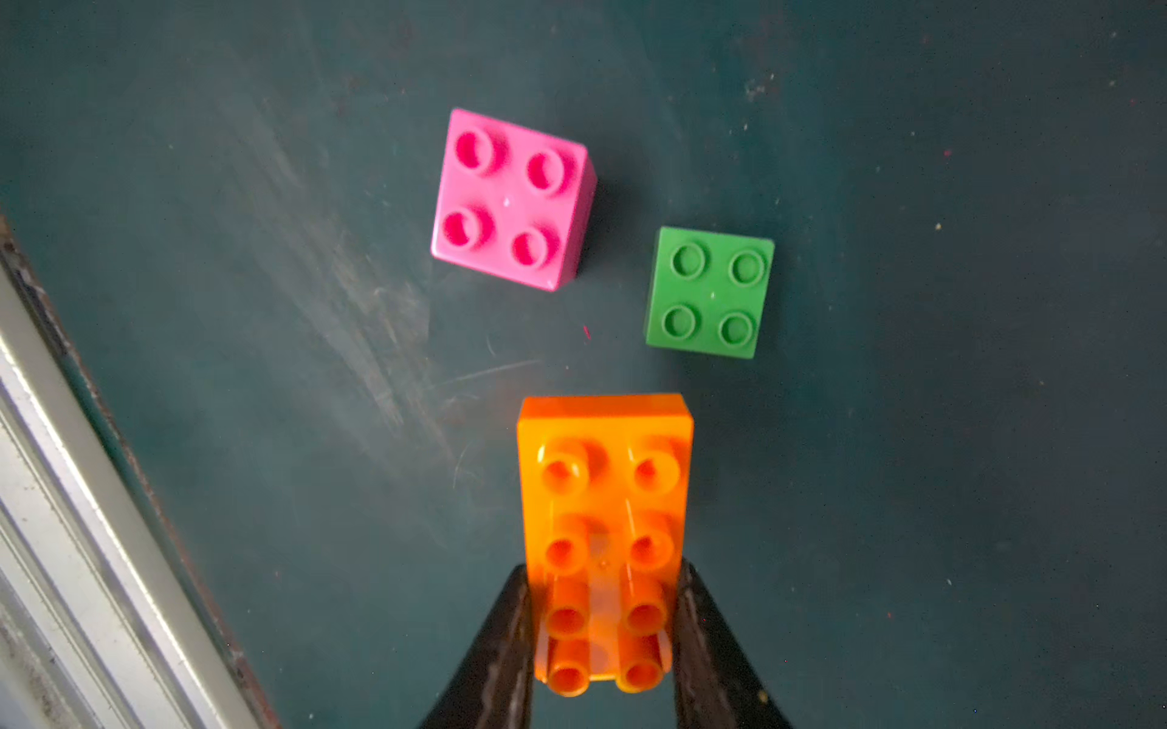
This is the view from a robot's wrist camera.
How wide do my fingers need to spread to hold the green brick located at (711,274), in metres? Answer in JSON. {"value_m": 0.032}
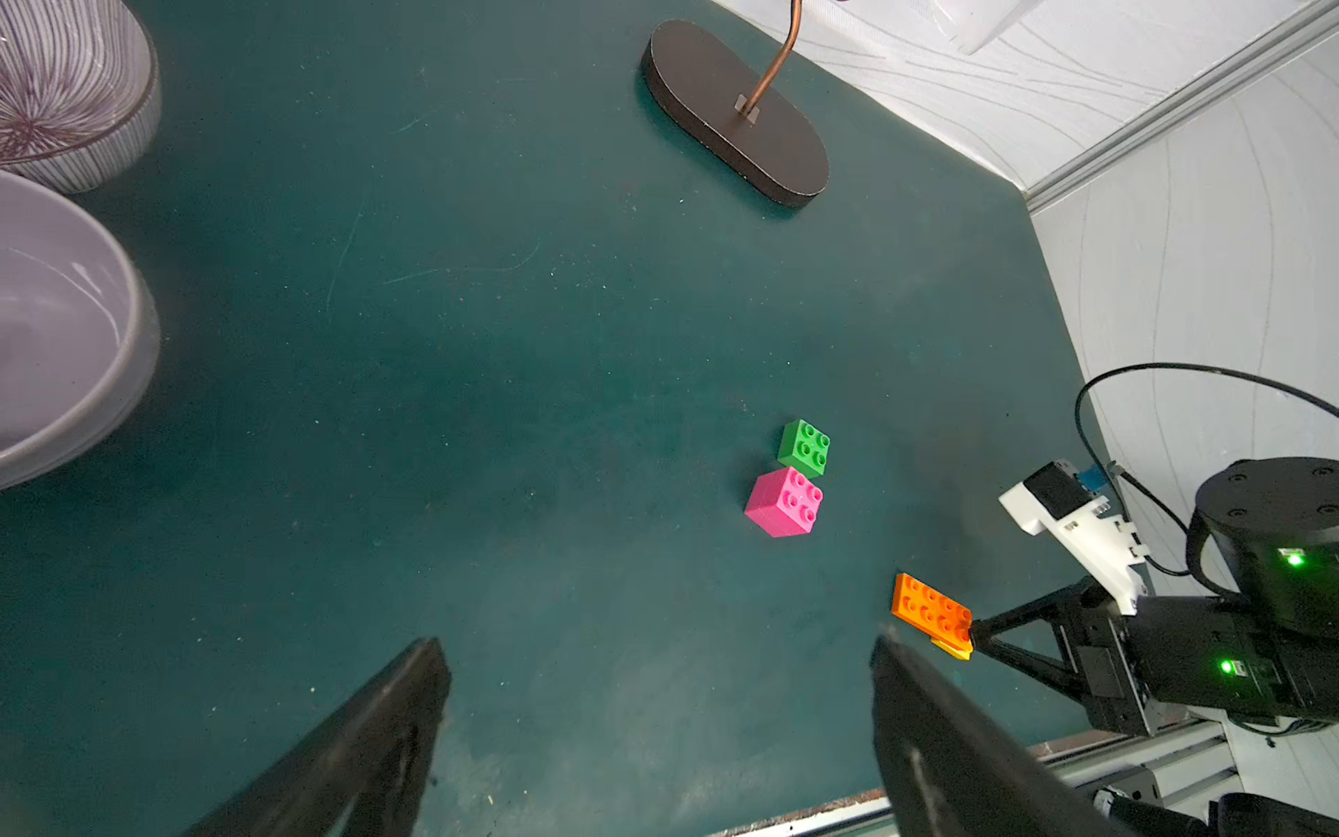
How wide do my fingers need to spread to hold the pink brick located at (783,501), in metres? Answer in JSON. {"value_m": 0.046}
